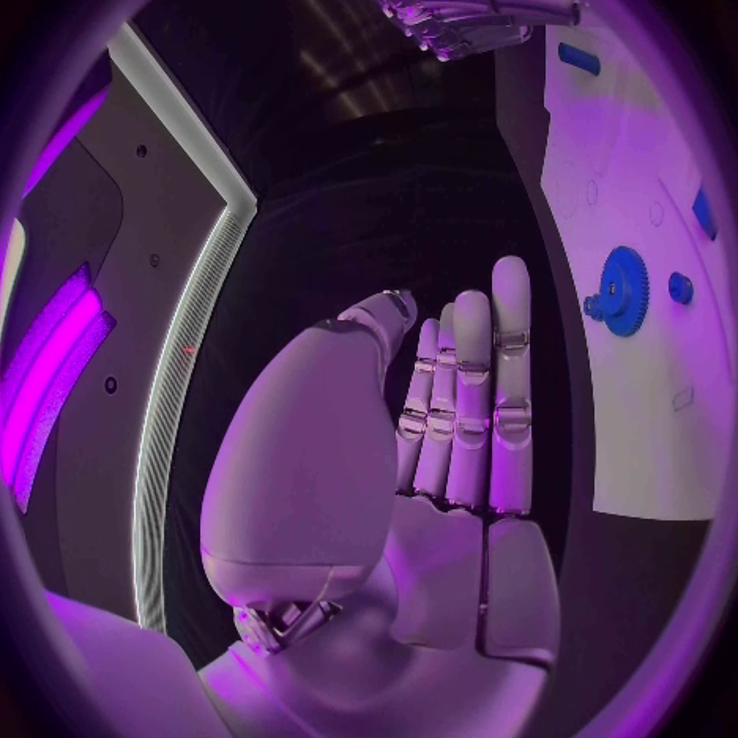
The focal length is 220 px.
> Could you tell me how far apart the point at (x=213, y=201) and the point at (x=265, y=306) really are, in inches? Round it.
40 inches
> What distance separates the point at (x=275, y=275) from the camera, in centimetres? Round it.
99 centimetres
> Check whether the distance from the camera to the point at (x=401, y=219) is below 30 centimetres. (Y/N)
N
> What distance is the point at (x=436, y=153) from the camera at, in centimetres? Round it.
83 centimetres
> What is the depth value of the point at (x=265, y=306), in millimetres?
949 millimetres
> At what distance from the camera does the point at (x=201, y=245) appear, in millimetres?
1109 millimetres
